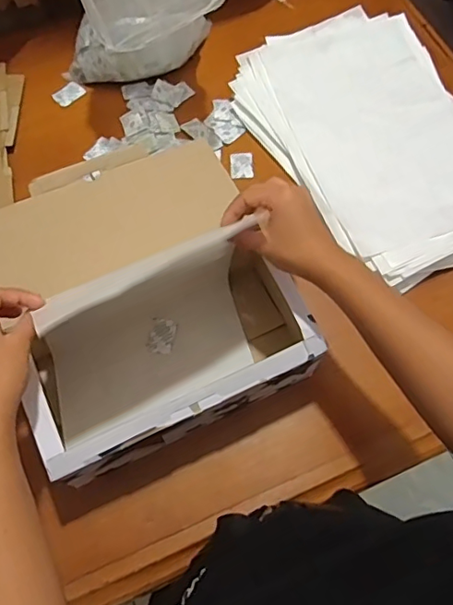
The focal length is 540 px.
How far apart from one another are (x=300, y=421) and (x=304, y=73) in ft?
1.519

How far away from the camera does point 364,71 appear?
733mm

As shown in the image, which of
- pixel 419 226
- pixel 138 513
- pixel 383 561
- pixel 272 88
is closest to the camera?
pixel 383 561

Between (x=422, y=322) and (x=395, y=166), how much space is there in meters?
0.329

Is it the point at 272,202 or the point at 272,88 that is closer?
the point at 272,202

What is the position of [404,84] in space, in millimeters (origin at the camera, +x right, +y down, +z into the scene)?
(244, -299, 732)

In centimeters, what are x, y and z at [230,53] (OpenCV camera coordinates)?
(0.6, -37.3, 79.0)

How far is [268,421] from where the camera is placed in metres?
0.597

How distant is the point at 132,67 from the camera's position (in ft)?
2.410

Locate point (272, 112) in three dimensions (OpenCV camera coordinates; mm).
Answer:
(62, -257, 719)

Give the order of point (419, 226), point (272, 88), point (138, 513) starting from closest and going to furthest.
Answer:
point (138, 513), point (419, 226), point (272, 88)

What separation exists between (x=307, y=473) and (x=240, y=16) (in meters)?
0.677

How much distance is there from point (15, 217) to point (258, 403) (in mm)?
338

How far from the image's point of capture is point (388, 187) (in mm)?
686

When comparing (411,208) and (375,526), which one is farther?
(411,208)

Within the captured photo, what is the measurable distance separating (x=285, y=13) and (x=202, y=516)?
73.9 cm

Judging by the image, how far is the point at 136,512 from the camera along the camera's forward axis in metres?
0.556

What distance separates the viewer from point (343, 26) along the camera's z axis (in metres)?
0.776

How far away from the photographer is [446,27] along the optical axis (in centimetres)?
189.1

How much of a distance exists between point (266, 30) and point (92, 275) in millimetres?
494

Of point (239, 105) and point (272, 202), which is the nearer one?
point (272, 202)

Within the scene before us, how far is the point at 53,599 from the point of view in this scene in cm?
37.3

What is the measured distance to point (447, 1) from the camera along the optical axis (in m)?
1.827
